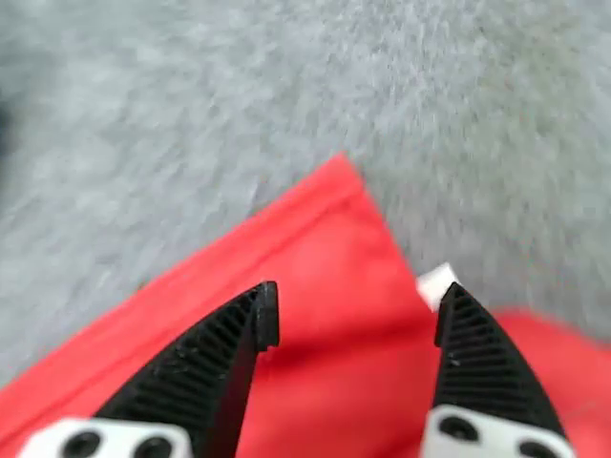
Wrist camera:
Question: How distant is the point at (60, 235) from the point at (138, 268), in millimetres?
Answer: 33 millimetres

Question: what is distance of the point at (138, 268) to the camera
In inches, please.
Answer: 7.1 inches

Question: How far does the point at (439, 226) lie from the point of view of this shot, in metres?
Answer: 0.187 metres

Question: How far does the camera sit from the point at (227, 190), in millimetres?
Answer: 175 millimetres

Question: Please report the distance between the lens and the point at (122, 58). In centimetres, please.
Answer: 16.3 centimetres

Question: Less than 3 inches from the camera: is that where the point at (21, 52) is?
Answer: Nope

